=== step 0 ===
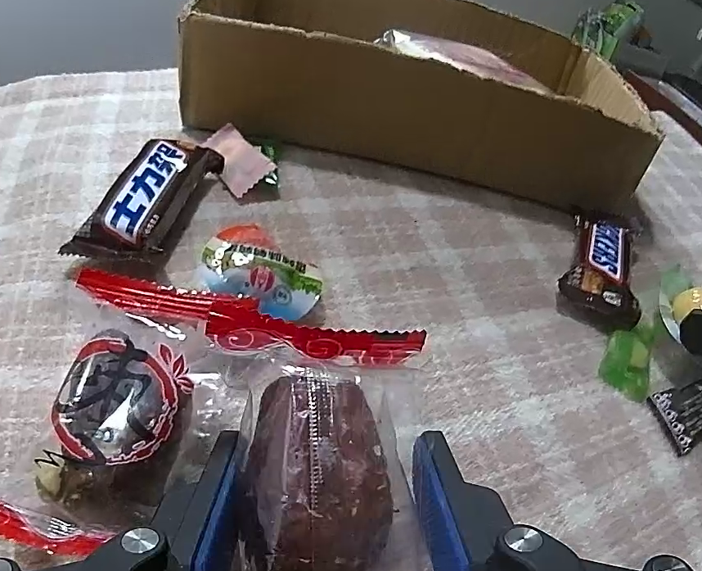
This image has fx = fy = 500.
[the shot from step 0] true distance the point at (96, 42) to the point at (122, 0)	7.3 cm
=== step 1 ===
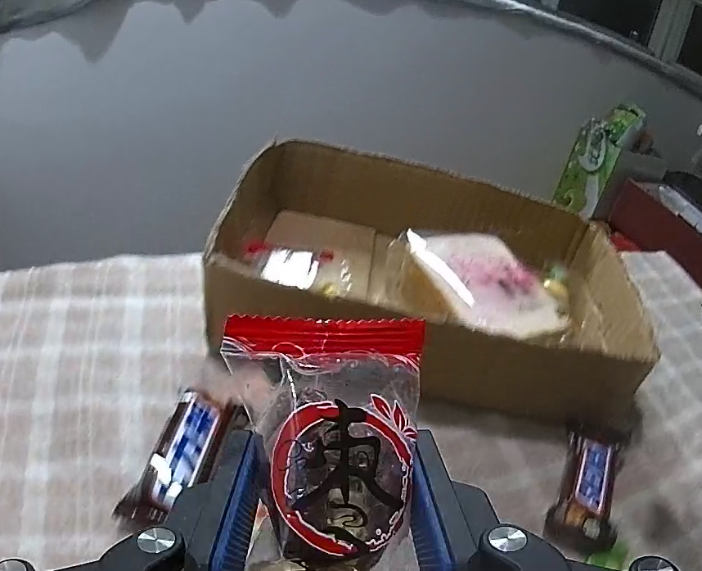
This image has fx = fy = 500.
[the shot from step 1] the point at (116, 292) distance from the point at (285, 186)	15.3 cm
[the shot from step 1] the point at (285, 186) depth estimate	37.9 cm
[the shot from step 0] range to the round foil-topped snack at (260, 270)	16.1 cm
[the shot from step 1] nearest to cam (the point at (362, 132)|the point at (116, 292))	the point at (116, 292)
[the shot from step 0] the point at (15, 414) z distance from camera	12.3 cm
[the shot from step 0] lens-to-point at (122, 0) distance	56.6 cm
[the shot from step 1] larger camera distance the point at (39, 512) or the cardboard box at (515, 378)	the cardboard box at (515, 378)
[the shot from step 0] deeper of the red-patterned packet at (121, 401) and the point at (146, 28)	the point at (146, 28)
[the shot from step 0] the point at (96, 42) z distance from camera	59.4 cm
